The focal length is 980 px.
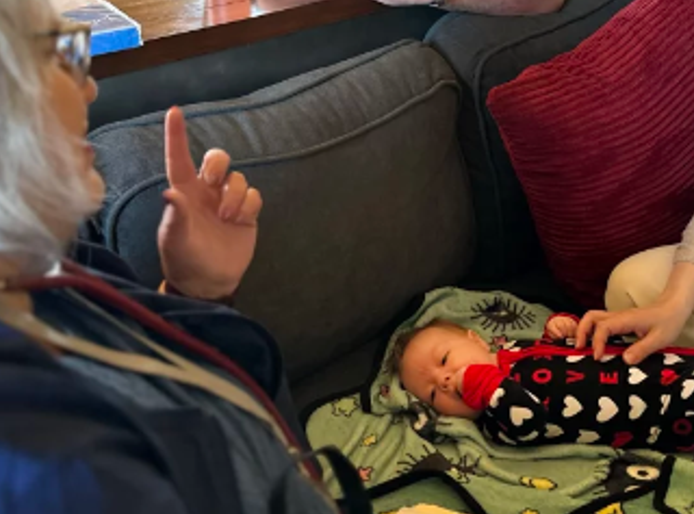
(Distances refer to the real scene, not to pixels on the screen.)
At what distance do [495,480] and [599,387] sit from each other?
19cm

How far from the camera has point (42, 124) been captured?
0.67 metres

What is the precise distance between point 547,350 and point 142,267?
22.7 inches

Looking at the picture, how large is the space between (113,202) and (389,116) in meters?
0.46

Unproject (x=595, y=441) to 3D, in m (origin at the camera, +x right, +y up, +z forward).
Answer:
(0.33, -0.25, 1.33)

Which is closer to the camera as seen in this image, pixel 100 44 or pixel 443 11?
pixel 100 44

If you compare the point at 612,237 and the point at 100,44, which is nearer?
the point at 100,44

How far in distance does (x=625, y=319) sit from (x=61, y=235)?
931mm

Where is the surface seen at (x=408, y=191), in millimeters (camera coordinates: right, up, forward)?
(96, 101, 1501)

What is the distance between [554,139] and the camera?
1.55 metres

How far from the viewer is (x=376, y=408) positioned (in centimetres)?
140

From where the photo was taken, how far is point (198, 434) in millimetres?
742

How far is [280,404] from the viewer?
3.27 feet

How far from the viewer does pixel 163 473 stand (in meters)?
0.70

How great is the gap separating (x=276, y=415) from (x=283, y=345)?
46cm

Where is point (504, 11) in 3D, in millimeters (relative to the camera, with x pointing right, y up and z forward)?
(286, 445, 1732)

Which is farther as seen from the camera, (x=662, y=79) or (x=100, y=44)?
(x=662, y=79)

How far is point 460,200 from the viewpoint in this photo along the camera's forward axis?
1626 mm

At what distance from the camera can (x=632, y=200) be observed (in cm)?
162

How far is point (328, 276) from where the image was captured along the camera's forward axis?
140 cm

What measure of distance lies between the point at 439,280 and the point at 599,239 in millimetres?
284
